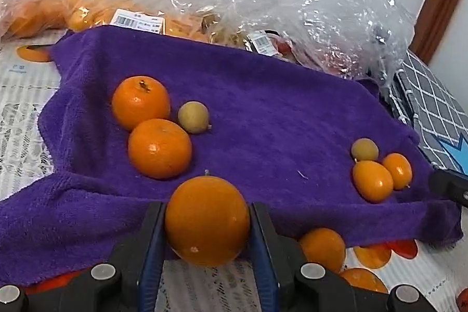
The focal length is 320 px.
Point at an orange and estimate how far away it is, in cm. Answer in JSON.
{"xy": [207, 215], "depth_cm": 10.2}
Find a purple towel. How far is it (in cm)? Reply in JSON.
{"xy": [285, 124], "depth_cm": 30.2}
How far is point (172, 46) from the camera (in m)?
0.302
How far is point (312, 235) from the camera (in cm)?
16.8
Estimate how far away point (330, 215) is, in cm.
17.4
